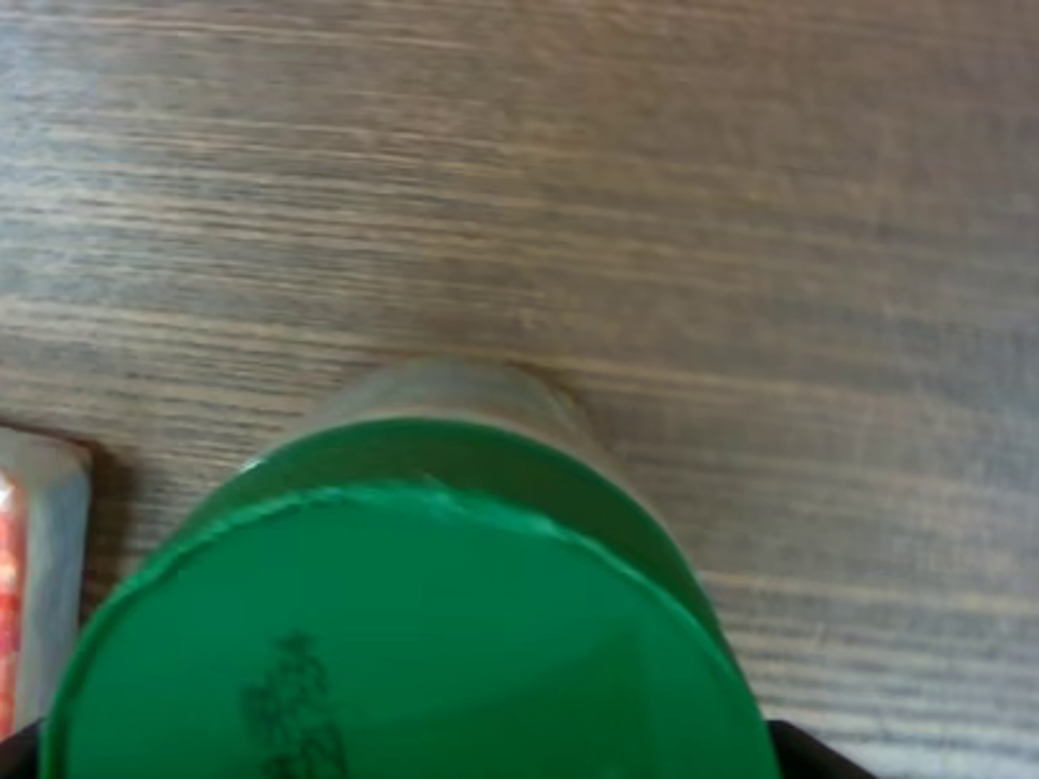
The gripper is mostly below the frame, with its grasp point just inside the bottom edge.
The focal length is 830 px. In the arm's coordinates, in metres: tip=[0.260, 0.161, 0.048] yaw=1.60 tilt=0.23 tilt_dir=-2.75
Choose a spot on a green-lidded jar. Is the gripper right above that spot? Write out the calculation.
Green-lidded jar: pixel (403, 716)
Going straight down, the gripper lands at: (413, 759)
Error right in the image ≈ 0.002 m
Error up in the image ≈ 0.019 m
Image right, in the arm's axes = (cos(yaw), sin(yaw)) = (cos(1.60), sin(1.60)) = (-0.029, 1.000)
Image up, in the arm's axes = (-sin(yaw), cos(yaw)) = (-1.000, -0.029)
Move = error right × image right + error up × image up = 0.002 × (-0.029, 1.000) + 0.019 × (-1.000, -0.029) = (-0.019, 0.001) m
Target = tip + move = (0.260, 0.161) + (-0.019, 0.001) = (0.241, 0.162) m
Distance to move = √((-0.019)² + 0.001²) = 0.019 m
Lined up (within 0.02 m)? 0.019 < 0.02, so yes
